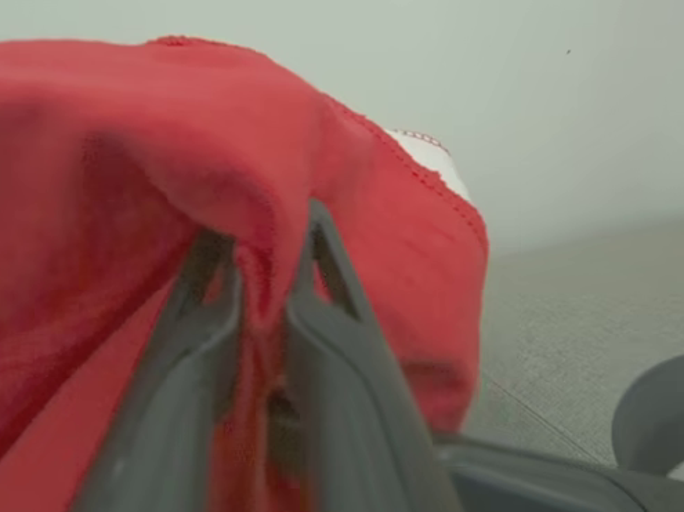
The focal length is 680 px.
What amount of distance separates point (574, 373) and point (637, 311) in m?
0.137

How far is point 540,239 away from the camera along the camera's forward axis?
3.219 ft

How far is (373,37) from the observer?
0.683 meters

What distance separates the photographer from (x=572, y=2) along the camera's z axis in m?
0.825

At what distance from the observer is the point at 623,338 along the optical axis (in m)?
0.615

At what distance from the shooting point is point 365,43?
0.680 metres

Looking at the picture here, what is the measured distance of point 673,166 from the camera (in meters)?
1.115

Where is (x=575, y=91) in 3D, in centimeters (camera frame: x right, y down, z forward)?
(30.4, -21.5, 89.7)

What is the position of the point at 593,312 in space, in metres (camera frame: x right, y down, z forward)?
(0.231, 0.052, 0.654)

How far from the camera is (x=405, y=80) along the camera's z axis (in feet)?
2.396

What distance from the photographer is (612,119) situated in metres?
0.970

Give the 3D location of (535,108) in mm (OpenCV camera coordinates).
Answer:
(245, -188, 868)

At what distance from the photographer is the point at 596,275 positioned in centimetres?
73.0

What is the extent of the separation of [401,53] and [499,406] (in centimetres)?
37.4
